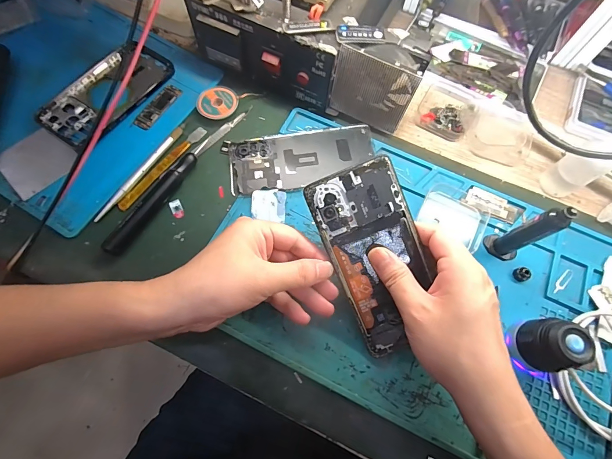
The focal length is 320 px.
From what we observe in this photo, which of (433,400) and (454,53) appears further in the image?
(454,53)

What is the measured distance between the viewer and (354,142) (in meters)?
0.352

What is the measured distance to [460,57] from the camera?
0.404 metres

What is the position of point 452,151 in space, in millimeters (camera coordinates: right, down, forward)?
(165, -88, 365)

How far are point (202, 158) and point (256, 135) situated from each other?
6.4 cm

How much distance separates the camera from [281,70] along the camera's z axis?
0.334m

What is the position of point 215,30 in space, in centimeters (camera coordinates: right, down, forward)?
(-9.2, -20.2, 32.8)

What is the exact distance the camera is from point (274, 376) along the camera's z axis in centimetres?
27.6

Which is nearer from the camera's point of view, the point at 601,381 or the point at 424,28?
the point at 601,381

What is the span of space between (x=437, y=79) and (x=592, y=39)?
171mm

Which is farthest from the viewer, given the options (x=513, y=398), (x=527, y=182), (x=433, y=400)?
(x=527, y=182)

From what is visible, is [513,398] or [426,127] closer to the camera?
[513,398]

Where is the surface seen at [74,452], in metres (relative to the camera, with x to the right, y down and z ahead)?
(-0.631, 0.606, 0.878)

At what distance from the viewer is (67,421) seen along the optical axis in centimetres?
88.1

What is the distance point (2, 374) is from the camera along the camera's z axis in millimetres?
232

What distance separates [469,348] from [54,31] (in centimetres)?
53.5

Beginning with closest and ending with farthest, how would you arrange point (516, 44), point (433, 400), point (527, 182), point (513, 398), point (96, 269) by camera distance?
point (513, 398), point (433, 400), point (96, 269), point (527, 182), point (516, 44)

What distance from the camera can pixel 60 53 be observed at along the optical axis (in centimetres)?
37.9

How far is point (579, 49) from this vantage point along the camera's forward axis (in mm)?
383

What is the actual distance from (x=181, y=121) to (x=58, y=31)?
19.4 cm

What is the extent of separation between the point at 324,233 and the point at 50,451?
3.565 ft

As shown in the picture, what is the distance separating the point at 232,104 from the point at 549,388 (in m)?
0.409

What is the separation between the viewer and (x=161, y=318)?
0.214 metres
